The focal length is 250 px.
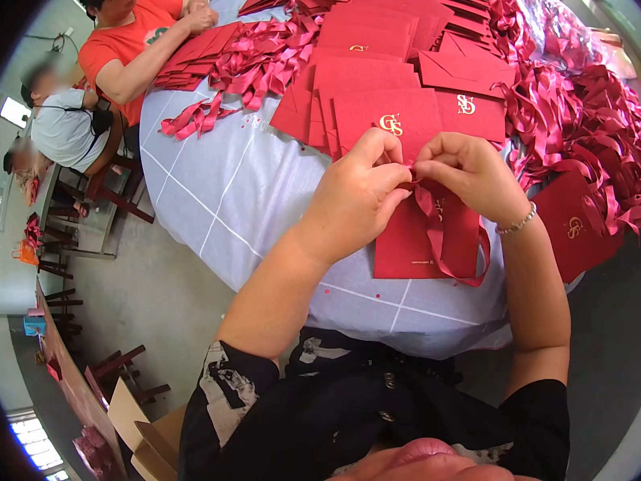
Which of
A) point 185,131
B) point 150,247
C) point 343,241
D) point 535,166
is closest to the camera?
point 343,241

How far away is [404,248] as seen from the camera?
0.296 m

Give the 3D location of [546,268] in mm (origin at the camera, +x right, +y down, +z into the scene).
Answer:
(233, 30, 174)

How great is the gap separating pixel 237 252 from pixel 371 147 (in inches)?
9.23

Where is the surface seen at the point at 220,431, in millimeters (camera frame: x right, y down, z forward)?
(-96, 171, 160)

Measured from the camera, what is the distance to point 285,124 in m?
0.329

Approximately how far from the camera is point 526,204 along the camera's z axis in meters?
0.178

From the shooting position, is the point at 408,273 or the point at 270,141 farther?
the point at 270,141

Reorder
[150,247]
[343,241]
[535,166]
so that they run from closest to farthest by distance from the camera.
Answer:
1. [343,241]
2. [535,166]
3. [150,247]

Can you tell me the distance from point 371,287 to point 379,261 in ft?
0.116

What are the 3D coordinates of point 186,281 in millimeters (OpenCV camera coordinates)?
(-807, 243, 1307)

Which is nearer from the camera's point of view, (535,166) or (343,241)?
(343,241)

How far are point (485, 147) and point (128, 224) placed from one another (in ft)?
7.320

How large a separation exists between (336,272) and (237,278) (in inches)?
5.58

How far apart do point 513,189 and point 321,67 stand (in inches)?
11.58

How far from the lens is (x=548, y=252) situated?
0.172m

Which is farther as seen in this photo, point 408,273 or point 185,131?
point 185,131

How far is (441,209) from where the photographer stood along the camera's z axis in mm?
277

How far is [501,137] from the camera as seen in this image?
28.0cm

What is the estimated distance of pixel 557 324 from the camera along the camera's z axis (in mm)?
174

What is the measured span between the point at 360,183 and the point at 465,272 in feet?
0.676

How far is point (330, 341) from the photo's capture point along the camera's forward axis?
51.4 centimetres

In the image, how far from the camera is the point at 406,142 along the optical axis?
0.288m
